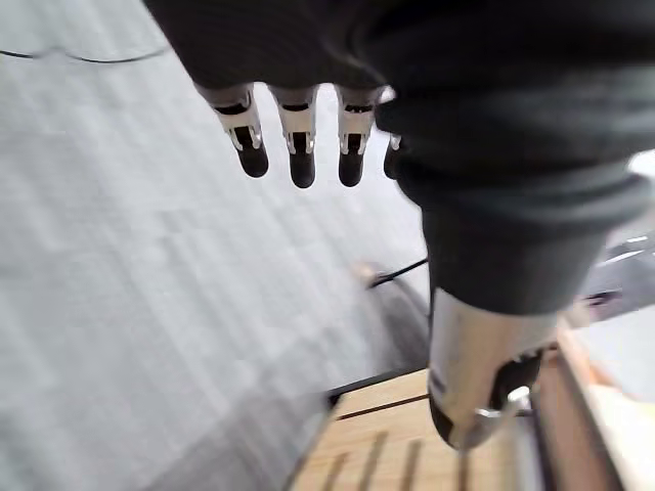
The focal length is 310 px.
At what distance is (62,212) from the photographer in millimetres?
620

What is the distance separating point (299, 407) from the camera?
827 mm

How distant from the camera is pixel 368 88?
97 mm

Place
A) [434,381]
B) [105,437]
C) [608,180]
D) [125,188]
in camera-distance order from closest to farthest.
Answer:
[608,180] → [434,381] → [105,437] → [125,188]

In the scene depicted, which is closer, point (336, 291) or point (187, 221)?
point (187, 221)

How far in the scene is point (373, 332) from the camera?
1143 millimetres

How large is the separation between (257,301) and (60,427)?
44.1 cm

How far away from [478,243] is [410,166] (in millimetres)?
22

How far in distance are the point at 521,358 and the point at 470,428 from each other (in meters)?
0.040

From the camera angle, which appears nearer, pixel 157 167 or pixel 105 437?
pixel 105 437

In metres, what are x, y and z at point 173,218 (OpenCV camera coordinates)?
(-0.403, -0.087, 0.771)

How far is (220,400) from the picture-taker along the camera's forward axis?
0.693m

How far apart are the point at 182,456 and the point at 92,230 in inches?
19.11

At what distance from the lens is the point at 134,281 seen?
66.0cm

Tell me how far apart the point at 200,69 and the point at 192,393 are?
723 mm

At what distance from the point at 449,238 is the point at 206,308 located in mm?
770

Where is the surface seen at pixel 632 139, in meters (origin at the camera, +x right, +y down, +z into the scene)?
(0.046, -0.018, 0.049)

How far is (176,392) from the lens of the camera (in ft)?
2.090

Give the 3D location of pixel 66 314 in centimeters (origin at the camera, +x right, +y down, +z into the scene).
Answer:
(-48.2, 10.8, 55.7)

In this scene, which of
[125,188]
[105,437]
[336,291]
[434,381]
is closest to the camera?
[434,381]

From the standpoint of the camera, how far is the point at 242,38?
0.069 metres

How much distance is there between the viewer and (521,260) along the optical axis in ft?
0.199
